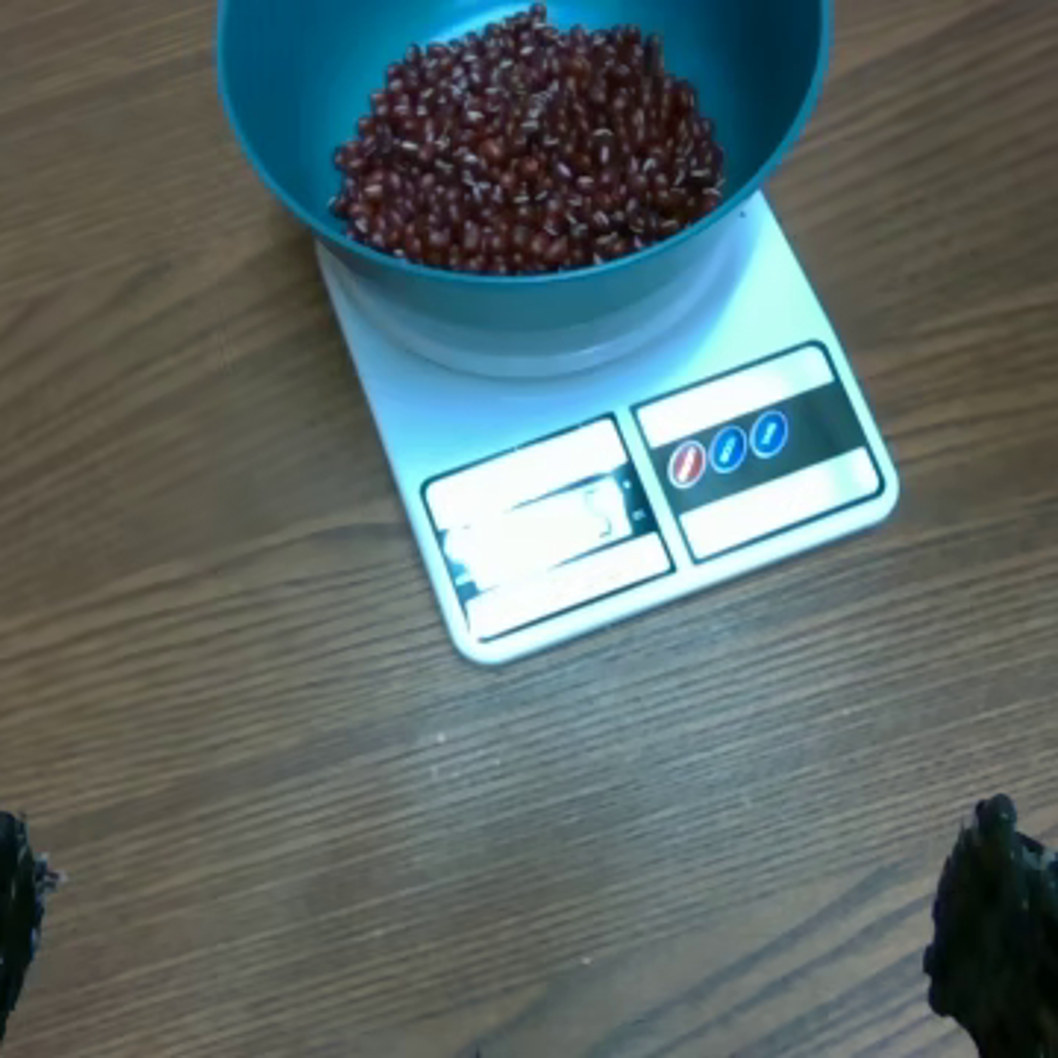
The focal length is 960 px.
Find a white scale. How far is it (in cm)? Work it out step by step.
Pixel: (633, 474)
Edge pixels: (391, 463), (824, 312)
Apparent size = sqrt((824 - 391)**2 + (463 - 312)**2) = 459 px
Actual size ~ 15.2 cm
Distance = focal length * actual size / apparent size = 960 * 15.2 / 459 = 31.8 cm
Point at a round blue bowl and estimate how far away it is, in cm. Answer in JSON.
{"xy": [307, 48], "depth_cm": 29.6}
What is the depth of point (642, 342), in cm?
30.7
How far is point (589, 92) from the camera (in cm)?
30.9
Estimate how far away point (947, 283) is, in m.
0.342
